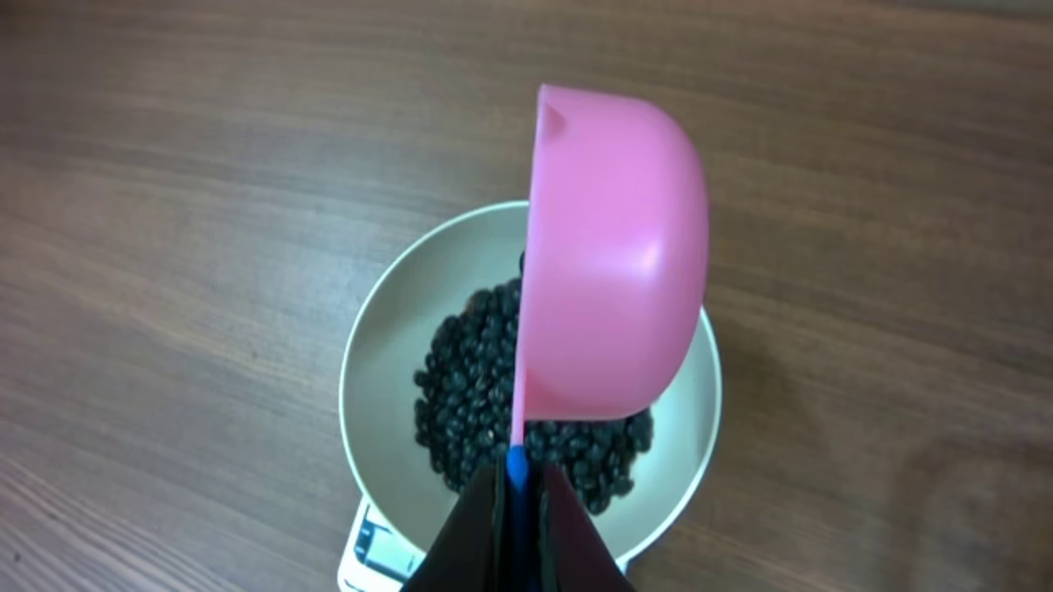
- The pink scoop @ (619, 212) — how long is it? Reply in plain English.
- I'd guess 6.0 cm.
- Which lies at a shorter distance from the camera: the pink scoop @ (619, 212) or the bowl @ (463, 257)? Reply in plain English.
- The pink scoop, it seems.
